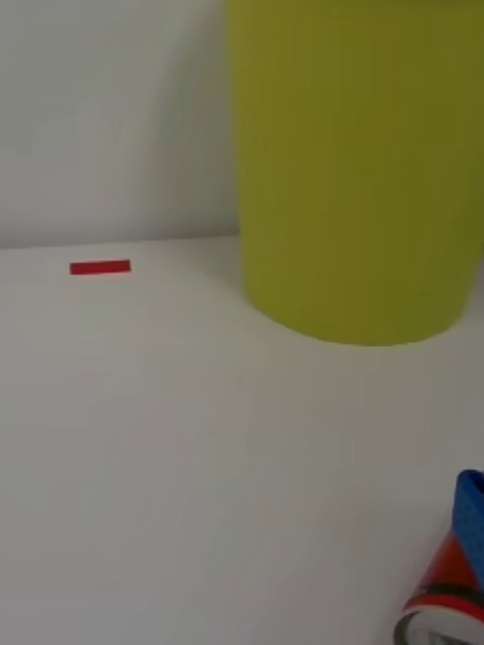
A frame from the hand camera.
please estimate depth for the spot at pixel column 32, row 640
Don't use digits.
thirty-two centimetres
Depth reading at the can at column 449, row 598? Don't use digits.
thirty centimetres
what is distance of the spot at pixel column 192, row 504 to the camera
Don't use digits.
thirty-nine centimetres
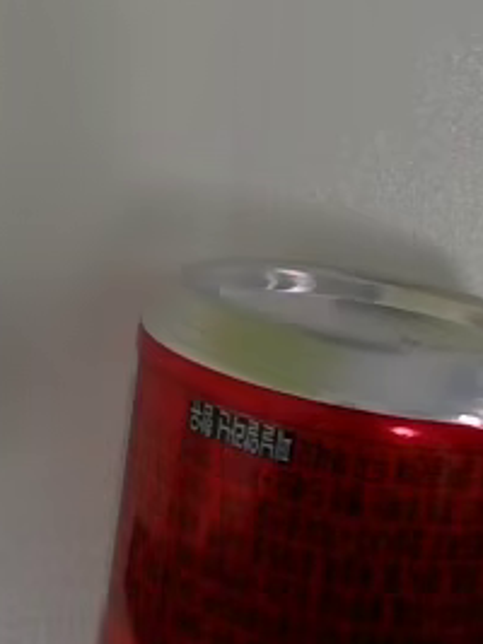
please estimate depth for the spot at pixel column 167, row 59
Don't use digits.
thirteen centimetres
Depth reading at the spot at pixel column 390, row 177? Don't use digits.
thirteen centimetres
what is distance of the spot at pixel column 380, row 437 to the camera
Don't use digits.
nine centimetres
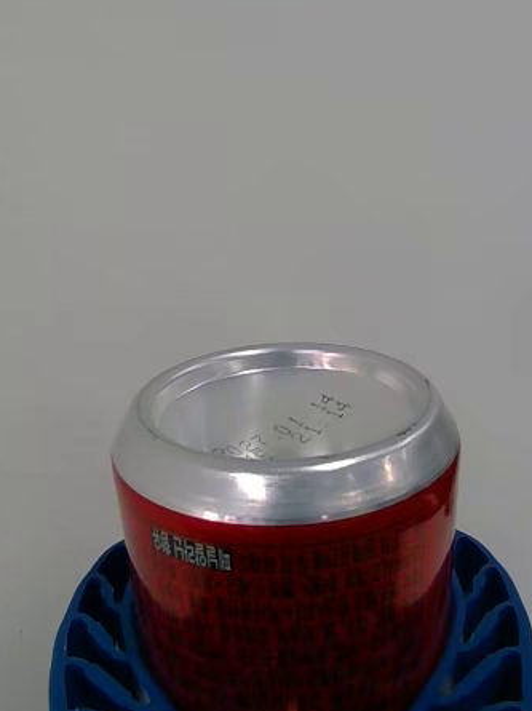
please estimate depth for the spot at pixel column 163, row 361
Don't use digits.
twenty-five centimetres
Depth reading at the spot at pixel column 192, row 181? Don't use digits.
twenty-three centimetres
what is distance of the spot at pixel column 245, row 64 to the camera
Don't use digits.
twenty-three centimetres
